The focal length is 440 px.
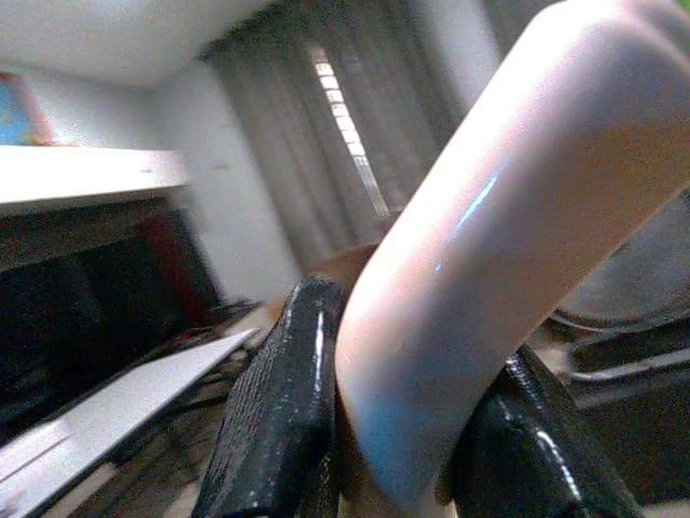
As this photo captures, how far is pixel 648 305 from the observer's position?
963mm

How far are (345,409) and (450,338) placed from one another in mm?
18

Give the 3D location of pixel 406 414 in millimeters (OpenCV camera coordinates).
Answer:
(9, 22, 61)

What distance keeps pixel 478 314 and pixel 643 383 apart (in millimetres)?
1128

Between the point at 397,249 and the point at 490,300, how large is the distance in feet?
0.047

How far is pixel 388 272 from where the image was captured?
6.2 centimetres

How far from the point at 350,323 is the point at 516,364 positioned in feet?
0.085

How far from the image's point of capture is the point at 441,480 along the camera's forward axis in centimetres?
6.6

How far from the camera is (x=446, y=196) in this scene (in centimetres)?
6.0

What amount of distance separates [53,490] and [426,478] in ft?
3.690

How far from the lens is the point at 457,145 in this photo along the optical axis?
6.3cm

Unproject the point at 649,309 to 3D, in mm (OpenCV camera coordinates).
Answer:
(679, 115, 965)

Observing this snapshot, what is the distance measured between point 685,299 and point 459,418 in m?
1.136

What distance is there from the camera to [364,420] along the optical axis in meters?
0.062

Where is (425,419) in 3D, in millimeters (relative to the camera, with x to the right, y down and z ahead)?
(11, 23, 61)

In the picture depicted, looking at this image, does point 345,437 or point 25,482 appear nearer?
point 345,437

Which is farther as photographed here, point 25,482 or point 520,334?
point 25,482

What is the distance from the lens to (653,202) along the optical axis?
0.061 m

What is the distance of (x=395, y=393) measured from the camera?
0.061 meters

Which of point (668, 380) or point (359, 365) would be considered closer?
point (359, 365)

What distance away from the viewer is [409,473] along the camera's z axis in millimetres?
63
